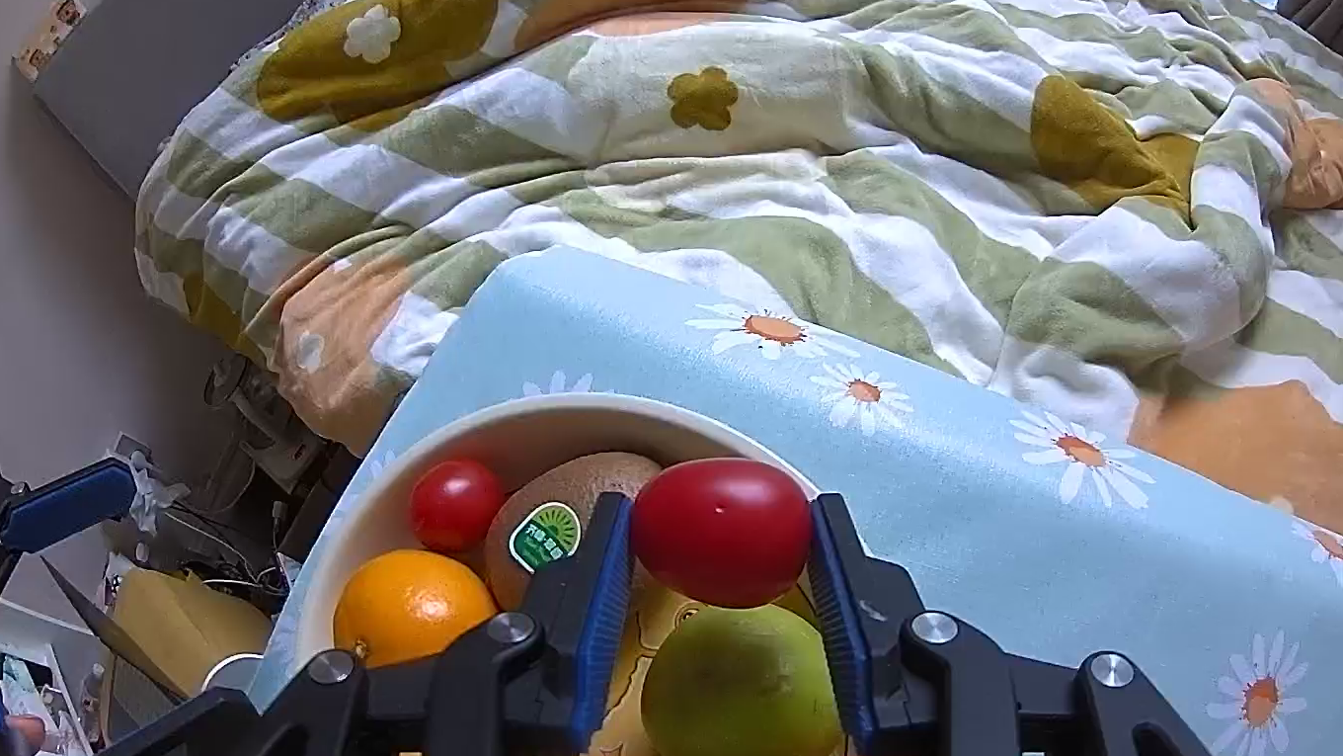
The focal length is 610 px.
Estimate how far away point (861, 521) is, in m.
0.183
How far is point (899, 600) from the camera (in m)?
0.085
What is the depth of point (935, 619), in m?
0.078
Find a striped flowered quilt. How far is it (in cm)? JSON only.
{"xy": [919, 116], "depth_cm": 48.1}
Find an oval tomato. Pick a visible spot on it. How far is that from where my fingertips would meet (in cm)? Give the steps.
Where the fingertips would meet: pixel (718, 527), depth ≈ 12.9 cm
Oval tomato: pixel (722, 531), depth ≈ 10.5 cm
Forward = object depth - fingertip depth = 10.5 - 12.9 = -2.4 cm
Right of the fingertips ≈ 0.1 cm
Down from the fingertips ≈ -0.6 cm
Total distance = sqrt(forward^2 + right^2 + down^2) = sqrt((-2.4)^2 + 0.1^2 + (-0.6)^2) = 2.5 cm
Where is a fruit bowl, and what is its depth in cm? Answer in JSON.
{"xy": [524, 437], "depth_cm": 18.2}
